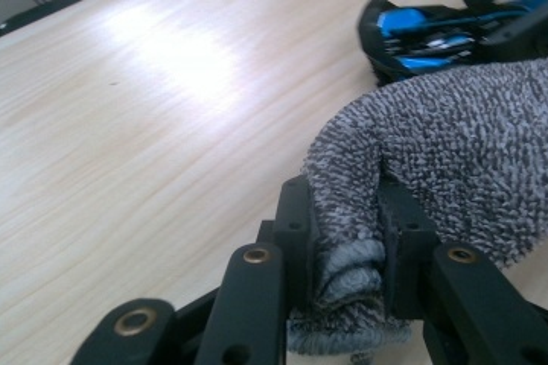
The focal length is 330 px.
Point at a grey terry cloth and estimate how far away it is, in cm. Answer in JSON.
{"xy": [500, 139], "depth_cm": 9.6}
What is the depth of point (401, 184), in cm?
9.8
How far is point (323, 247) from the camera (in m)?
0.09
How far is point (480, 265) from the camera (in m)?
0.07
